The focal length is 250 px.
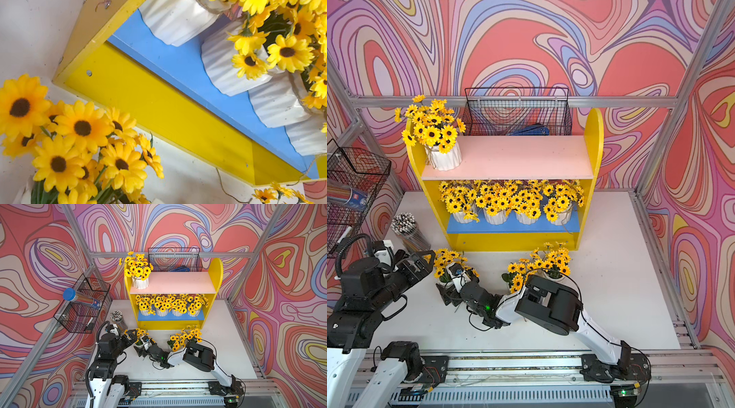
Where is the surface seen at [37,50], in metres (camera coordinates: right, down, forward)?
(-0.182, -0.069, 0.338)

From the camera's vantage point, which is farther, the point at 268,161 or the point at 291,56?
the point at 268,161

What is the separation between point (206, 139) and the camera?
53.1 cm

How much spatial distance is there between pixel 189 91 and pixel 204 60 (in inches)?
2.30

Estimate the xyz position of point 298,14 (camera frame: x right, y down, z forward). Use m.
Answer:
(0.135, -0.083, 0.258)

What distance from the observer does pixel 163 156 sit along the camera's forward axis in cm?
44.5

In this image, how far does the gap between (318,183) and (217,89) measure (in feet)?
2.315

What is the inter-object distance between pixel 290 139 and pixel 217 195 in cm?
17.0

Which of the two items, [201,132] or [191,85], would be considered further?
[201,132]

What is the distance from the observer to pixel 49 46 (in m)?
0.353

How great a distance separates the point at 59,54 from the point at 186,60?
7.52 inches

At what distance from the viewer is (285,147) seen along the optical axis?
45.8cm

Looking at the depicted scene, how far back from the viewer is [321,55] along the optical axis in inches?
11.07

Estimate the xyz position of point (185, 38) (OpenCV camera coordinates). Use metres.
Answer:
(0.025, -0.073, 0.299)

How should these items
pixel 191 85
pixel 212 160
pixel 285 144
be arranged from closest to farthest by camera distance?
pixel 191 85 < pixel 285 144 < pixel 212 160

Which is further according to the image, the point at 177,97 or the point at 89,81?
the point at 177,97

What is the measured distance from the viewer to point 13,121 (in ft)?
0.453

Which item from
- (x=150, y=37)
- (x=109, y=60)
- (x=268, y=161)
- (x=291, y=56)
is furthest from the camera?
(x=268, y=161)

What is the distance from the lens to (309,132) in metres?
0.455

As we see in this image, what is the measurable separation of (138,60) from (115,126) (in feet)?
0.394

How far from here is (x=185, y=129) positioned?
0.496m

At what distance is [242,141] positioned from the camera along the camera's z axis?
62.6 centimetres

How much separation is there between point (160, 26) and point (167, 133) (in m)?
0.223
